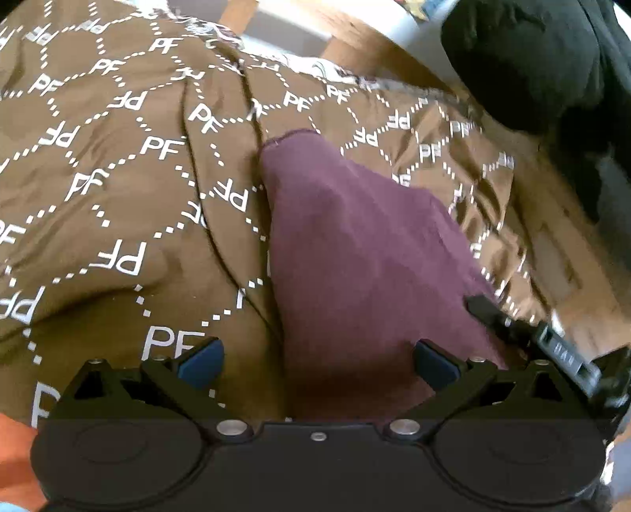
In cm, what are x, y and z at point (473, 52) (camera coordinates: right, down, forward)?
(20.0, -28.6, 26.5)

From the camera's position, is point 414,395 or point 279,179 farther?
point 279,179

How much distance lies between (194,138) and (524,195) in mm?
559

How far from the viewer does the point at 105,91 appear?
182 mm

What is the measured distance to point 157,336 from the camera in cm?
14.0

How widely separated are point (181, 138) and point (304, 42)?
35.4cm

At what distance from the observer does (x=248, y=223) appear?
220mm

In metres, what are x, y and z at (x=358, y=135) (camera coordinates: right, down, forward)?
(0.048, -0.167, 0.335)

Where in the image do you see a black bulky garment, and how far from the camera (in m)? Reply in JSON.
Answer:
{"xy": [532, 67], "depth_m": 0.232}

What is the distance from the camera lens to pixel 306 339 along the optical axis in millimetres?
153

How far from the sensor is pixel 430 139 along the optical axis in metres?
0.364

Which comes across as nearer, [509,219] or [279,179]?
[279,179]

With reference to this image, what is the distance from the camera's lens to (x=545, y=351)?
15.9 centimetres

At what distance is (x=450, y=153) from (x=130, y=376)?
425 millimetres

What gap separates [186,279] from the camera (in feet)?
0.559

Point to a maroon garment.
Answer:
[366,256]

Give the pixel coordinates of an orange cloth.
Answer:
(15,452)

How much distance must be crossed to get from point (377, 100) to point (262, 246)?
29.3 centimetres

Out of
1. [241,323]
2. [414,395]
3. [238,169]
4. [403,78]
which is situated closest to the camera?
[414,395]

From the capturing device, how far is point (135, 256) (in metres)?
0.154
